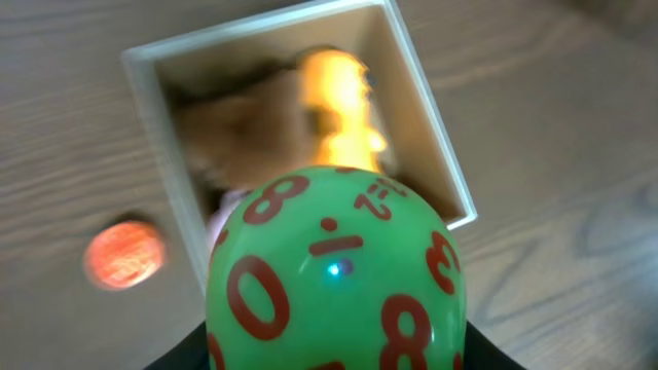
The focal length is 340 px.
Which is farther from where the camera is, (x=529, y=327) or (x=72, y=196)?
(x=529, y=327)

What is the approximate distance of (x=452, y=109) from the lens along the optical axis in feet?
1.180

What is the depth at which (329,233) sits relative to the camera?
61 mm

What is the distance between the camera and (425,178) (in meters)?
0.283

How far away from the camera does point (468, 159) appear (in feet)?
1.168

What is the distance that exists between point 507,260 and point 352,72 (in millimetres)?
253

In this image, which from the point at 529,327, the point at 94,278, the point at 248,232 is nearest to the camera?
the point at 248,232

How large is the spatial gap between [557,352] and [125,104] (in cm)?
49.9

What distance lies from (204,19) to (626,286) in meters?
0.535

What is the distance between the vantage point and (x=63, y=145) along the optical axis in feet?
0.981

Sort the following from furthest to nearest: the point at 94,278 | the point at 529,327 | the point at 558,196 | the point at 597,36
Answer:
the point at 597,36, the point at 558,196, the point at 529,327, the point at 94,278

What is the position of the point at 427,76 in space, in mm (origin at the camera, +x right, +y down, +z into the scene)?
(104, -118, 359)

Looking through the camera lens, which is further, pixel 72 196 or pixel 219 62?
pixel 72 196

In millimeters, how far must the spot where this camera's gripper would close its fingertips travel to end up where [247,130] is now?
175

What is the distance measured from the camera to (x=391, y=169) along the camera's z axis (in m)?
0.334

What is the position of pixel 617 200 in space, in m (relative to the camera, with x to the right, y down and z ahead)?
(0.328, 0.018, 0.378)

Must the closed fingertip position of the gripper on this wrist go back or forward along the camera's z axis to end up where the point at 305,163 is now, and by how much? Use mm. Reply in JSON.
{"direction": "forward", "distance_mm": 161}

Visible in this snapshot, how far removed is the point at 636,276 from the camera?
14.59 inches

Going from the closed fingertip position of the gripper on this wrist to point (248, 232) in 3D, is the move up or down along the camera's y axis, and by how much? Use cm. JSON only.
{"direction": "up", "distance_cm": 2.4}

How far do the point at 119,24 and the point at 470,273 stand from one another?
42.6 cm

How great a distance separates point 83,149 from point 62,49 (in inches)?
3.83

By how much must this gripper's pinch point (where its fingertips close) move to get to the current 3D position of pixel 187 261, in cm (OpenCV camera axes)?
(-13.0, 3.6, 20.9)

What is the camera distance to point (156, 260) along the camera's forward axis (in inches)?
11.03

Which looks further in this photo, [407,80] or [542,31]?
[542,31]

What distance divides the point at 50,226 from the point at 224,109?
197 mm

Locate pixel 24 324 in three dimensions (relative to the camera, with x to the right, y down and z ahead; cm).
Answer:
(-25.9, 11.7, 28.0)

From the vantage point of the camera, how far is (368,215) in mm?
65
